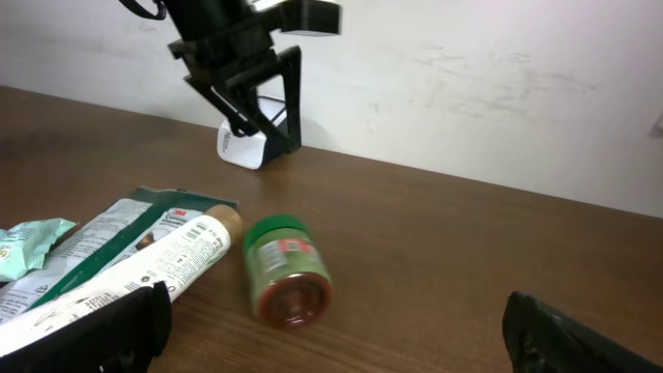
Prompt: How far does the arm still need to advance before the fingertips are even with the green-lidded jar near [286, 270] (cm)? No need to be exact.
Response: Estimated 14 cm.

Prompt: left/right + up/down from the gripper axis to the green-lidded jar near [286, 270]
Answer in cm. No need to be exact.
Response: Go 3 cm left and 10 cm down.

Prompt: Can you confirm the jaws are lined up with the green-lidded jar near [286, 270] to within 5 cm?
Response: no

